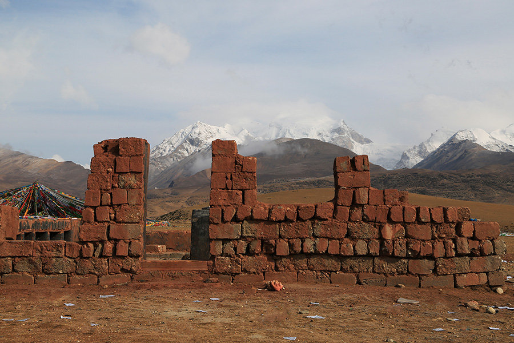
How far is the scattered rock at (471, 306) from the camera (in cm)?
793.0
